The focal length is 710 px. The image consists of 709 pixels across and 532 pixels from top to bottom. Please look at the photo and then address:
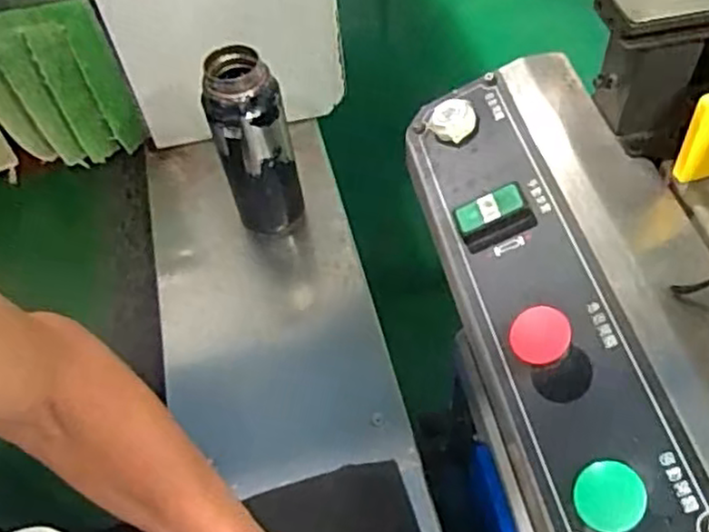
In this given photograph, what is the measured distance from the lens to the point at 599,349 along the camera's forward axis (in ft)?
1.497

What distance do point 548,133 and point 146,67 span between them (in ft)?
1.738

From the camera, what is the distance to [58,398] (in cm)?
45.2

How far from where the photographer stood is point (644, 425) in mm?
423

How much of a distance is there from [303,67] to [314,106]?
0.065 m

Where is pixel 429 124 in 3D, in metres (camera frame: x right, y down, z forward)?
(0.066, -0.123, 0.615)

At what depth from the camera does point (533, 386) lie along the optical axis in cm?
46.5

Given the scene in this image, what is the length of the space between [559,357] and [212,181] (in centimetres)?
60.1

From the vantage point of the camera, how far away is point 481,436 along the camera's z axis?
827 mm

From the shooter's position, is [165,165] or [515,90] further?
[165,165]

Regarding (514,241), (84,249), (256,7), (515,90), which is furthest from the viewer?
(84,249)

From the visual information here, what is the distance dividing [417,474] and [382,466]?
35mm

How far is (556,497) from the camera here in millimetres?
427

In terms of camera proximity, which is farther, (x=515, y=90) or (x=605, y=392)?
(x=515, y=90)

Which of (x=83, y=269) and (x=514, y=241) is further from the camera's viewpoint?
(x=83, y=269)

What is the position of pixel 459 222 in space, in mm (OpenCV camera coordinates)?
(81, -33, 540)

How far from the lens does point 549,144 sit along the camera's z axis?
565mm

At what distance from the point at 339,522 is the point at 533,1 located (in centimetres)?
192.3

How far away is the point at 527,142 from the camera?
570 millimetres

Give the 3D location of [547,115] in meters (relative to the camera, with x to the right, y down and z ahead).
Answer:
(0.164, -0.127, 0.588)

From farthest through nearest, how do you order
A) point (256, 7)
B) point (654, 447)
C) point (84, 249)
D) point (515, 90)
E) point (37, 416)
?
point (84, 249) → point (256, 7) → point (515, 90) → point (37, 416) → point (654, 447)

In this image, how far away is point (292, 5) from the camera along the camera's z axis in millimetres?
849
